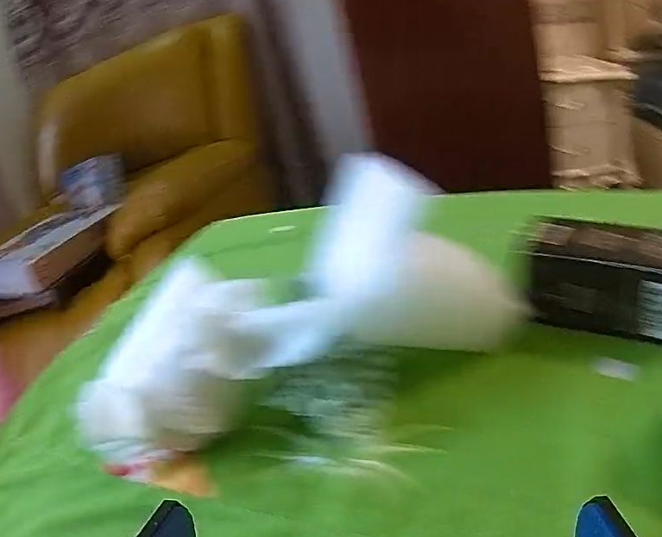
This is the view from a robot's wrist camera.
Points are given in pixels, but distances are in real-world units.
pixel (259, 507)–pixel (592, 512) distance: 13 centimetres
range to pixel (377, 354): 23 centimetres
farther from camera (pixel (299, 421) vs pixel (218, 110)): Pixel (218, 110)
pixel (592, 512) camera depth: 9 centimetres
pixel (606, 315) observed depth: 21 centimetres
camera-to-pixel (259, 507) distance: 18 centimetres
